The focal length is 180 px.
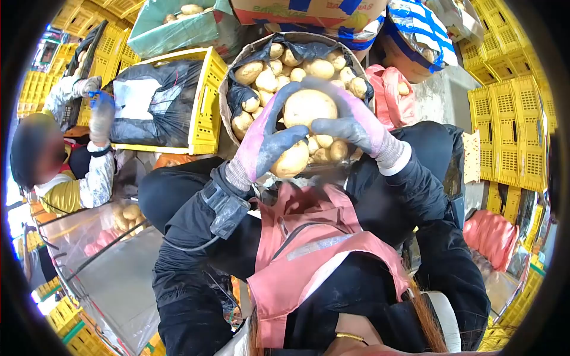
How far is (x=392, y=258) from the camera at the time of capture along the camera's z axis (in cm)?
22.1

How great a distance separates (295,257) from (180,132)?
0.56 meters

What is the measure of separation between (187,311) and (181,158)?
62.5 centimetres

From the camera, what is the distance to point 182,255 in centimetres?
25.1

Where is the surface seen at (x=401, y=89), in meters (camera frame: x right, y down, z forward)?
(0.502, -0.367, 0.607)

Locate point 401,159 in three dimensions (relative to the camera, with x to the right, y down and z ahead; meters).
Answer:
(0.186, -0.024, 0.249)

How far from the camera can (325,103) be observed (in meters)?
0.26

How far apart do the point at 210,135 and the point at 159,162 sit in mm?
276

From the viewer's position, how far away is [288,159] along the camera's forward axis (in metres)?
0.28

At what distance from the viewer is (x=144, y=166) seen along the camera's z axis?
2.543ft

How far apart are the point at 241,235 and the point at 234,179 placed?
17.3 centimetres

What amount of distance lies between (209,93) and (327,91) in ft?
1.73

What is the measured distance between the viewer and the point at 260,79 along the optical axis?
509 mm

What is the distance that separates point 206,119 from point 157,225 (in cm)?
47.3

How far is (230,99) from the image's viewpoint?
1.742 ft

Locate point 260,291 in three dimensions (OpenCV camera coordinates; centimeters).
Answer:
(-3.8, 18.0, 23.8)

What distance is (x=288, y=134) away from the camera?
25.5 cm

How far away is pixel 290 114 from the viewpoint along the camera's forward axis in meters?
0.26
